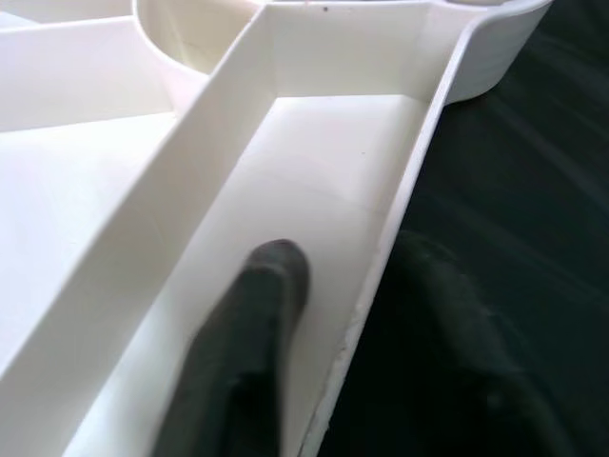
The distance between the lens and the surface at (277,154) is 14.5 centimetres.
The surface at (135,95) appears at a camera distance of 14.9 centimetres.
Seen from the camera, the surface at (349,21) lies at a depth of 12.8 centimetres.
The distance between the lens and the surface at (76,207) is 13.7 centimetres.
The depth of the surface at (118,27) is 12.9 centimetres.
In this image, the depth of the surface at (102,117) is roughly 15.7 centimetres.
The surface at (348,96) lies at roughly 15.4 centimetres from the camera.
